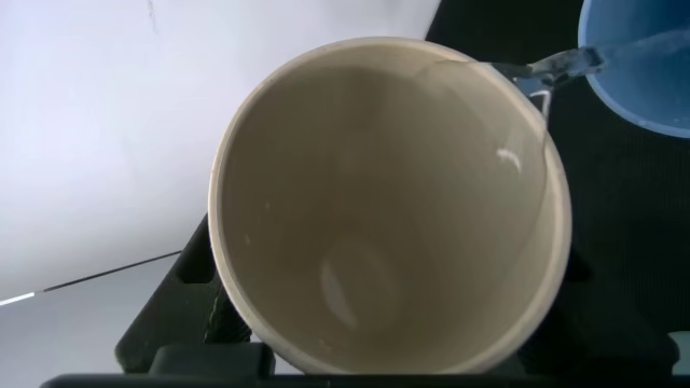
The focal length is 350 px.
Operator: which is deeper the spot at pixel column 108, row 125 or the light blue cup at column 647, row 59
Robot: The spot at pixel column 108, row 125.
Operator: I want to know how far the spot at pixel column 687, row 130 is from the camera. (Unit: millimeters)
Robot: 111 mm.
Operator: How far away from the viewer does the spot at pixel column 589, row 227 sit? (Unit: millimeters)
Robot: 238 mm.
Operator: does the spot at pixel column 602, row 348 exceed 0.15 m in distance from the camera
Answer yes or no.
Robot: No.
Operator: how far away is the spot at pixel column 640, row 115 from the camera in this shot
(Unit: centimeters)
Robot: 11.9 cm.
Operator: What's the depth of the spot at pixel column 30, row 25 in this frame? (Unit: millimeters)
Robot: 224 mm.
